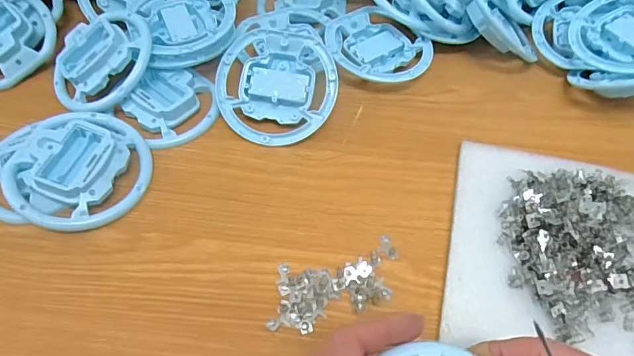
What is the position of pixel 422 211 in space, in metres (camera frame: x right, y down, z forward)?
(0.083, 0.026, 0.352)

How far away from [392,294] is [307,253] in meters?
0.067

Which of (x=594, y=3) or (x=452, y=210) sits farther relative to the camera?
(x=594, y=3)

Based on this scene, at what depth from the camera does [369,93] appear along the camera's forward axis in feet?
1.427

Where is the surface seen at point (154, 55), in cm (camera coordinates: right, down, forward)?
(-14.8, -11.2, 40.8)

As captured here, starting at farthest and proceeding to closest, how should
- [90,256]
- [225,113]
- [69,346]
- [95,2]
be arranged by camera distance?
1. [95,2]
2. [225,113]
3. [90,256]
4. [69,346]

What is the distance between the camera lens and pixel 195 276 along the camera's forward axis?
12.42 inches

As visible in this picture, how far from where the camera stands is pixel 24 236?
1.092ft

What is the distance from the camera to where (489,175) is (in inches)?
14.27

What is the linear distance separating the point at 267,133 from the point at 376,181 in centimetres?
10.3

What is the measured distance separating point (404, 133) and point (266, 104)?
0.126 metres

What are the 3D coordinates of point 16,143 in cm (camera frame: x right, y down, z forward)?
(-23.9, -2.7, 35.5)

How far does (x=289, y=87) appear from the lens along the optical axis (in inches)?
15.81

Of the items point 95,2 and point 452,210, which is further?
point 95,2

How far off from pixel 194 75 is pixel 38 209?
17.8cm

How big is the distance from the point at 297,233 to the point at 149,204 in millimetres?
118

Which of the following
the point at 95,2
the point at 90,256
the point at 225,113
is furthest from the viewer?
the point at 95,2

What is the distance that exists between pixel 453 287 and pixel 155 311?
0.204 m

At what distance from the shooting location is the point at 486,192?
35.2 centimetres

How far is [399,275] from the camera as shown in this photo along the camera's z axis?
32.0cm

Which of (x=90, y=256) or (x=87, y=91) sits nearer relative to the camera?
(x=90, y=256)

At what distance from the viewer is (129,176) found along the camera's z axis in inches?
14.33

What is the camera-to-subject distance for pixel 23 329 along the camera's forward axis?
294 millimetres
